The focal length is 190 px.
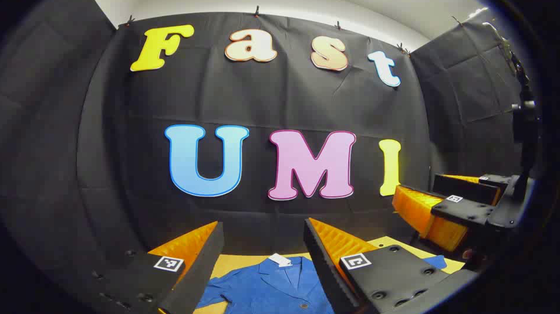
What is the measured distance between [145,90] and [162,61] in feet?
0.59

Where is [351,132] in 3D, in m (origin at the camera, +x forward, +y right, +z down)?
(0.780, 0.317, -0.116)

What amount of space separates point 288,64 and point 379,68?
1.681 ft

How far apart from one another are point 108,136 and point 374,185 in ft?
4.24

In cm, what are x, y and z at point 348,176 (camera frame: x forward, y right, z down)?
(78.4, 30.1, 10.1)

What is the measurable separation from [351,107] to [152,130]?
0.88 meters

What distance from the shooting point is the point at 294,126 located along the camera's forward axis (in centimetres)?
74.6

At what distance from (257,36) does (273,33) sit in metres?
0.09

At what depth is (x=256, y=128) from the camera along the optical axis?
28.39 inches

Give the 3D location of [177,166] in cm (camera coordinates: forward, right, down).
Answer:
(67.1, -40.7, 4.8)

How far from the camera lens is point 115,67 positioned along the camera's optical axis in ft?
1.90

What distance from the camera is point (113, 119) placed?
608 mm

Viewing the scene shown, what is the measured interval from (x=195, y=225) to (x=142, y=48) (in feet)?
3.39

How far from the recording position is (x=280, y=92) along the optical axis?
0.73 m

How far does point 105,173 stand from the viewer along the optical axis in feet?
1.87

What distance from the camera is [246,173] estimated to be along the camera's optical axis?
72.2 cm

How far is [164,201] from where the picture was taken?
2.198 feet

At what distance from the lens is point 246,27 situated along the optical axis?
2.269 ft
